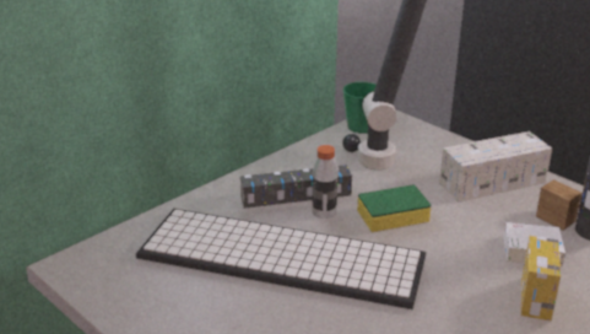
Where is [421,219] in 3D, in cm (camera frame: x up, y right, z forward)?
(-9.0, 21.6, 123.5)

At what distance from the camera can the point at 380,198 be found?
1.246m

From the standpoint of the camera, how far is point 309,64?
65.63 inches

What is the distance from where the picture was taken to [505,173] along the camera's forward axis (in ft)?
4.286

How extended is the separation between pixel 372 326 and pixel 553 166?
0.928 m

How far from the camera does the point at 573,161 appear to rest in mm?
1710

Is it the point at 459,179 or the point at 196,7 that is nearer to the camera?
the point at 459,179

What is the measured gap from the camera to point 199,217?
48.48 inches

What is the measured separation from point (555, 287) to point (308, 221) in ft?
1.407

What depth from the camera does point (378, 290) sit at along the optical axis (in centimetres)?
106.8

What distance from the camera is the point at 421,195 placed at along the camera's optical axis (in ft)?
4.107

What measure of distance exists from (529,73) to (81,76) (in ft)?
3.385

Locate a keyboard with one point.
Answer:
(287, 257)

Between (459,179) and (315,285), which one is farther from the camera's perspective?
(459,179)

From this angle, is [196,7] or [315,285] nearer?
[315,285]

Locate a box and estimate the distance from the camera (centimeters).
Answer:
[493, 166], 128.7 centimeters

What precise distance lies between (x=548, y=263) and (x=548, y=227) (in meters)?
0.181

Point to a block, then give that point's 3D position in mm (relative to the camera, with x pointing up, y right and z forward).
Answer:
[558, 204], at (-65, 449, 1208)

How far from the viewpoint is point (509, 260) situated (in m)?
1.148

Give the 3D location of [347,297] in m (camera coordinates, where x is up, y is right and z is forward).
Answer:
(-0.191, 0.078, 1.078)
